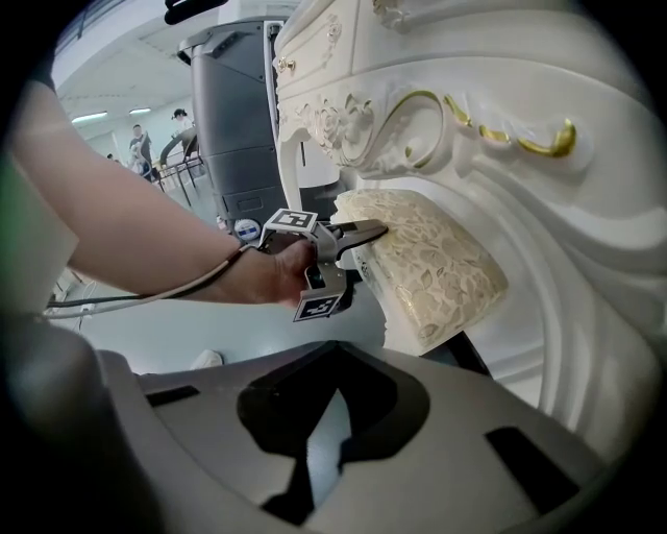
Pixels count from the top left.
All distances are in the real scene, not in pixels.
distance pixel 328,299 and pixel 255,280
Somewhere around 8.9 cm.
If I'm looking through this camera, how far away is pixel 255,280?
It's about 17.4 cm away.
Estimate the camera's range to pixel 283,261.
Somewhere near 19.9 cm.
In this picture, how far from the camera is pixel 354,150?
Somewhere near 10.9 cm.
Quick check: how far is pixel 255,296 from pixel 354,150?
18.4 cm
